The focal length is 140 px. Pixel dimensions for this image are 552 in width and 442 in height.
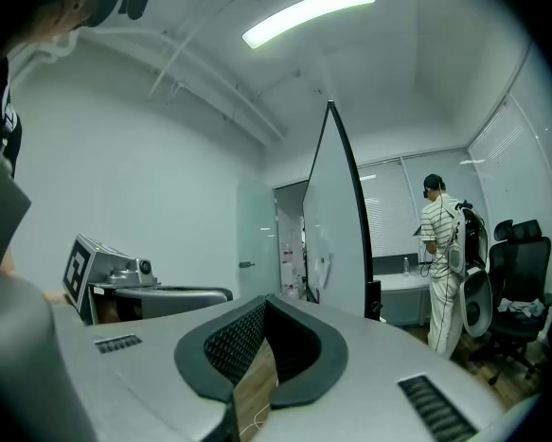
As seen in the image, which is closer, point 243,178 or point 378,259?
point 378,259

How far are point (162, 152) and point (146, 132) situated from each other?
0.964 ft

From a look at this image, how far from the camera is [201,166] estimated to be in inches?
63.36

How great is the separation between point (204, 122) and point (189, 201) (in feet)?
4.11

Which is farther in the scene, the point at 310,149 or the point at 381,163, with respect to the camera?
the point at 310,149

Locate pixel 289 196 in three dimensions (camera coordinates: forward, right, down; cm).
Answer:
(261.1, 24.5, -45.3)

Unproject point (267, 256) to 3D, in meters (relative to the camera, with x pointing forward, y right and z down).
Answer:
(2.268, -0.135, 0.567)

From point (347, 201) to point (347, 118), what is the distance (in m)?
2.53

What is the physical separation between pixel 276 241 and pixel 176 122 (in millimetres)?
2316

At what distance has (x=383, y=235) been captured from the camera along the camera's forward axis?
1.69 meters

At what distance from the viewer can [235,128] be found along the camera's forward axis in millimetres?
2251

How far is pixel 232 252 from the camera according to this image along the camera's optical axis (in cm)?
181.9

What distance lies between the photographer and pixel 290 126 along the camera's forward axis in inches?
99.06

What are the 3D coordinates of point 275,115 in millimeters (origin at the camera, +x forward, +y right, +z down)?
(2264, -1, -1904)

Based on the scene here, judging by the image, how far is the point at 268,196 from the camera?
8.306 feet

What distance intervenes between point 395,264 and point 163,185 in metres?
2.88

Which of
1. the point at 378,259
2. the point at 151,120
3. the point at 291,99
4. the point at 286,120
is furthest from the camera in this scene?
the point at 286,120

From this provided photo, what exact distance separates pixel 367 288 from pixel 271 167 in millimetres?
2695

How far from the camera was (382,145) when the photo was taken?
5.731 ft

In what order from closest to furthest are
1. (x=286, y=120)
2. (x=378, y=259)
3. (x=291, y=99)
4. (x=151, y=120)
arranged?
(x=151, y=120)
(x=378, y=259)
(x=291, y=99)
(x=286, y=120)

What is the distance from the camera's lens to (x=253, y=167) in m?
2.50

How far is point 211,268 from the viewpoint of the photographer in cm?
152.4
